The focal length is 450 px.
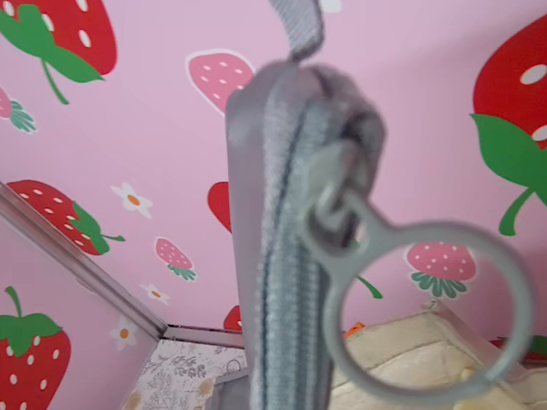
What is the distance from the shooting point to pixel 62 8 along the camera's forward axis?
16.57 inches

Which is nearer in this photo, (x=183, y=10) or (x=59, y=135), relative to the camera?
(x=183, y=10)

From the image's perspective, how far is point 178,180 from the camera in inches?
20.99

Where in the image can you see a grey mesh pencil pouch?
(286, 330)

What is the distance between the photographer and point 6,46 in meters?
0.493

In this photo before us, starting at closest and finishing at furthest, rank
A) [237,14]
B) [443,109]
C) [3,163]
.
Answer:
[443,109] < [237,14] < [3,163]

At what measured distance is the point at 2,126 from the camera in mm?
618

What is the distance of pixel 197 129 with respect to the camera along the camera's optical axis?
17.90 inches

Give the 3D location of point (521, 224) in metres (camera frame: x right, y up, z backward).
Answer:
(0.196, -0.016, -0.354)

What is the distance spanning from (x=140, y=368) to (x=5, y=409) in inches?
9.81

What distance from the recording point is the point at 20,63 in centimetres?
50.3

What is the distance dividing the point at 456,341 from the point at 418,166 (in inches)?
5.71

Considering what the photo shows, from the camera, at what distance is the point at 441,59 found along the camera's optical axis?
29.8 cm

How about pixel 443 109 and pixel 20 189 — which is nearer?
pixel 443 109

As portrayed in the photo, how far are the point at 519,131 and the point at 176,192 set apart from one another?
0.375 m

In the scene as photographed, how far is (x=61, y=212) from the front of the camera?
73.6 centimetres

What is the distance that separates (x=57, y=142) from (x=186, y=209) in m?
0.180

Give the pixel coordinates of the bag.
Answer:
(409,378)

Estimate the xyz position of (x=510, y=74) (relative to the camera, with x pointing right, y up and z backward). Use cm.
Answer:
(14.4, 7.2, -28.4)
